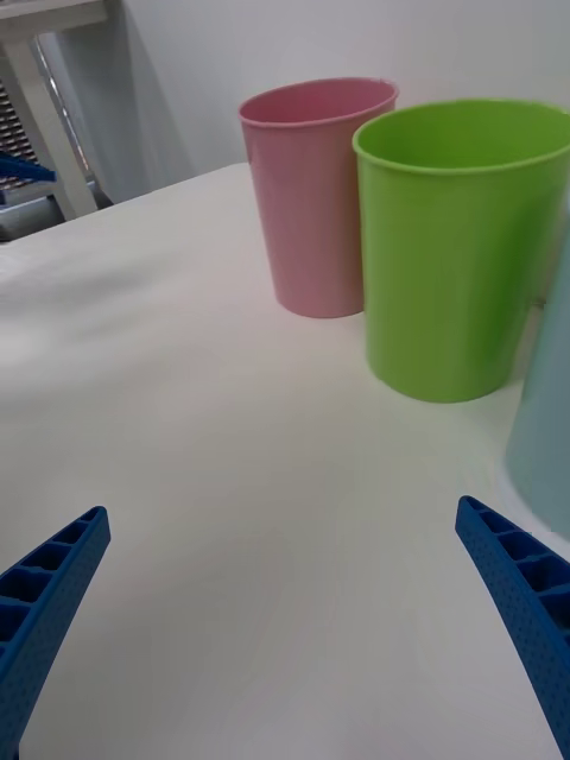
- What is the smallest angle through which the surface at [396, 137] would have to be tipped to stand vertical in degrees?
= 5
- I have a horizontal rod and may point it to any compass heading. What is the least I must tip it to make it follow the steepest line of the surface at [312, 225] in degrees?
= 87
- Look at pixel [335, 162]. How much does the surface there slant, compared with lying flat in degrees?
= 83
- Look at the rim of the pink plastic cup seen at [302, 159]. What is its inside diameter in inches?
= 6
